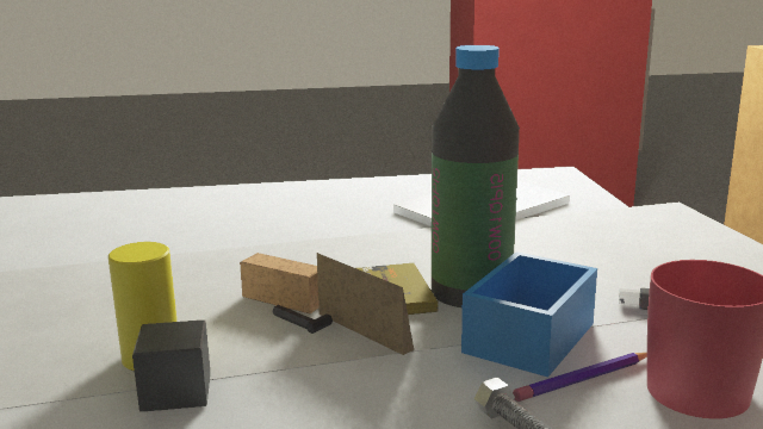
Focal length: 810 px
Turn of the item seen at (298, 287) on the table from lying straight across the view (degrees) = 30
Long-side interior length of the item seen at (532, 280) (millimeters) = 77
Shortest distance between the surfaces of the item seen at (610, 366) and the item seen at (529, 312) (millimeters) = 8
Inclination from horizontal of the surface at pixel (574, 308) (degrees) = 90
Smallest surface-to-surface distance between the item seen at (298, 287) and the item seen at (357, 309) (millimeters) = 5
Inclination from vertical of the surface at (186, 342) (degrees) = 90
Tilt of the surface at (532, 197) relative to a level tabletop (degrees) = 0
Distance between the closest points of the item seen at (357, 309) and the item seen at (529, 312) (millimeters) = 31
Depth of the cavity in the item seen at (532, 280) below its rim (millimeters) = 38
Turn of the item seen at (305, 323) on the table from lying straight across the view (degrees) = 42
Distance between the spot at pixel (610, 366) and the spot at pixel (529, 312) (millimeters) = 63
